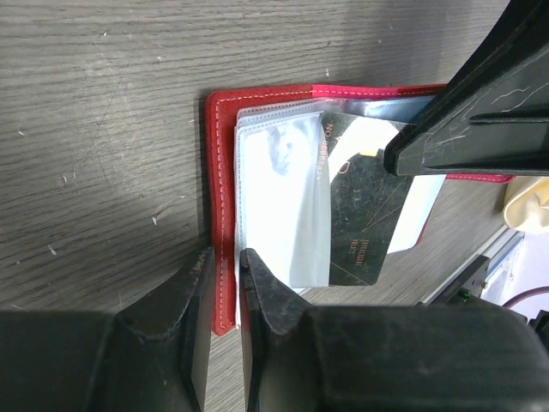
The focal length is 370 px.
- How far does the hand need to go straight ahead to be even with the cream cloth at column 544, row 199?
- 0.179m
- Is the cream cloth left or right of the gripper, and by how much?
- 0.343m right
